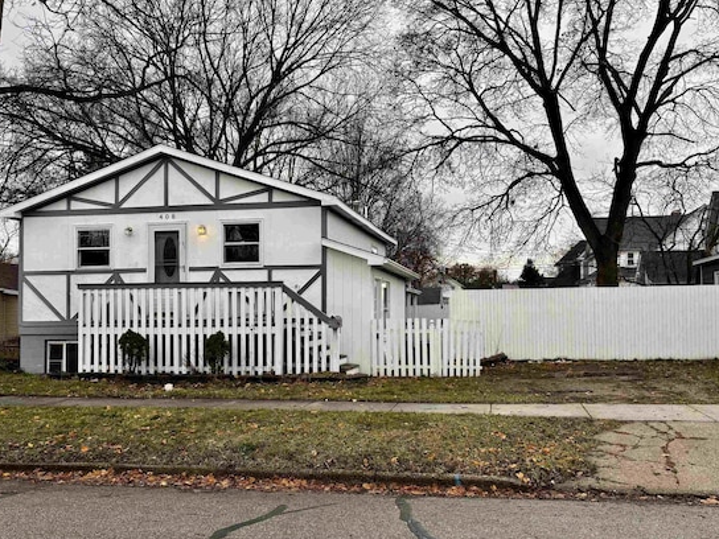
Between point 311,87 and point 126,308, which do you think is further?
point 311,87

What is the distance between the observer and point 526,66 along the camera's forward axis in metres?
21.8

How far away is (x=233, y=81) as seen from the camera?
27.6m

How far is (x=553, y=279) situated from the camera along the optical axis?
217 ft

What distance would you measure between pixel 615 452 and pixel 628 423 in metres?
1.43

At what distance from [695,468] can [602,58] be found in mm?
17419

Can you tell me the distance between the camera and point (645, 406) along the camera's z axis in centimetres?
956

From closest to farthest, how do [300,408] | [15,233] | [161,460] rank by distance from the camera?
1. [161,460]
2. [300,408]
3. [15,233]

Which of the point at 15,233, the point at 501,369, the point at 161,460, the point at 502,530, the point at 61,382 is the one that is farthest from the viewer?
the point at 15,233

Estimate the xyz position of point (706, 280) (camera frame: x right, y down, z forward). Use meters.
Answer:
(13.92, 0.45, 25.75)

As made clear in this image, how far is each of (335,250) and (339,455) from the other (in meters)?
8.58

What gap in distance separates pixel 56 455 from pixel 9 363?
10.1 metres

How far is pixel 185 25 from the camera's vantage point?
1003 inches

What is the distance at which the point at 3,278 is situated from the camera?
30.3 m

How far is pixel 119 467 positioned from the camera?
6.92 meters

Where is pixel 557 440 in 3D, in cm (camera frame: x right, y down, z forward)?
(227, 197, 741)

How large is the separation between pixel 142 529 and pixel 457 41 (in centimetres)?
2021

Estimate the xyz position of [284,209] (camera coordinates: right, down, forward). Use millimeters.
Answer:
(-1770, -1427, 15233)

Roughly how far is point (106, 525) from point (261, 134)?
82.9 ft

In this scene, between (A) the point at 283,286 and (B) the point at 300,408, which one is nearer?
(B) the point at 300,408

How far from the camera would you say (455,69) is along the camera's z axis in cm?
2221

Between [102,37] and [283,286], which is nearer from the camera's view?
[283,286]

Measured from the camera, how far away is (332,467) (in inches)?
261
